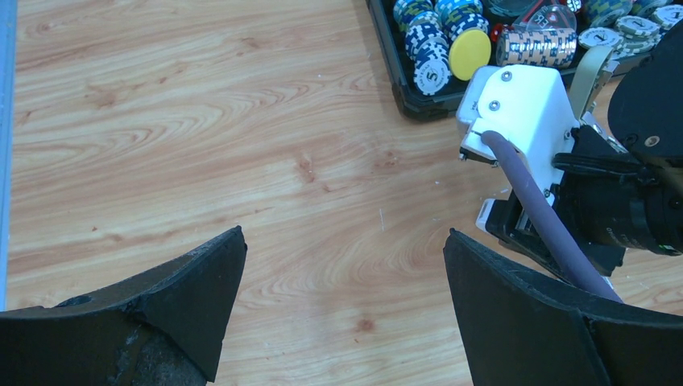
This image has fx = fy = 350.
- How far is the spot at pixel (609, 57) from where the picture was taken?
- 276 millimeters.
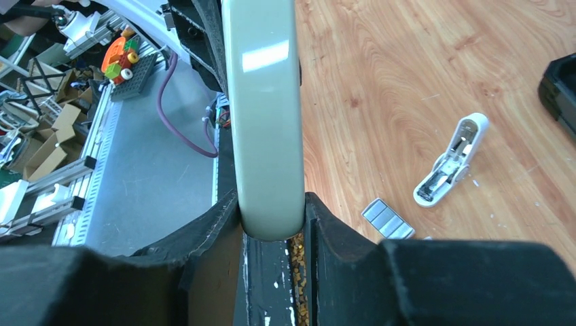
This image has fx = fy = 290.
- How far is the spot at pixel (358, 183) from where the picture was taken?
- 382 millimeters.
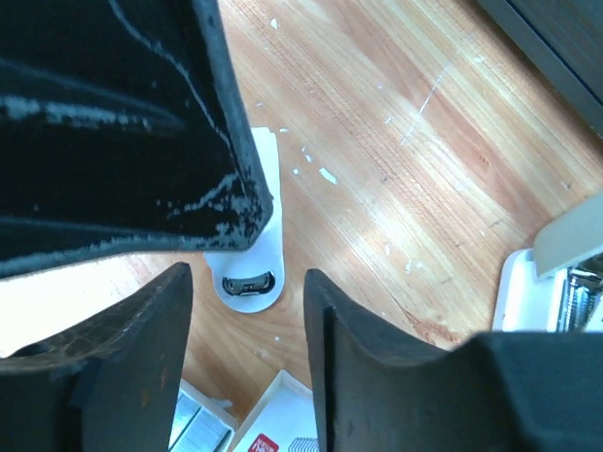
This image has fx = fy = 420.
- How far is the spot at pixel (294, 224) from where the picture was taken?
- 169 millimeters.
